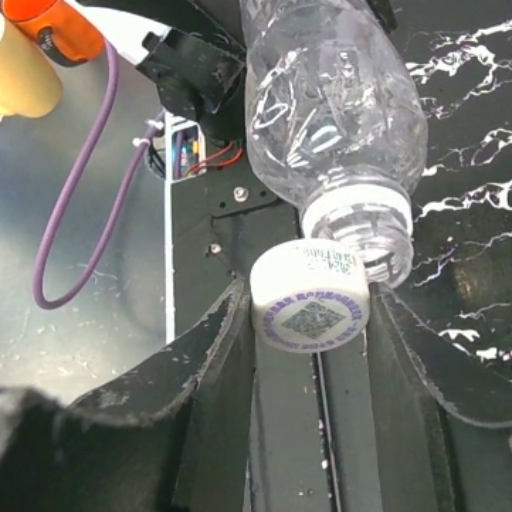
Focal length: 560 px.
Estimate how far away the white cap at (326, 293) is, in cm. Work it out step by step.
Physical size: about 2.7 cm
Opposite edges: (255, 304), (368, 287)
Size in the image = sqrt((368 - 255)^2 + (304 - 287)^2) = 114 px
Distance = focal length * physical size / size in the image = 560 * 2.7 / 114 = 13.3 cm
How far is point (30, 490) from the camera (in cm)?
4.0
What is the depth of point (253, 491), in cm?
41.2
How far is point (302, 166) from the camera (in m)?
0.164
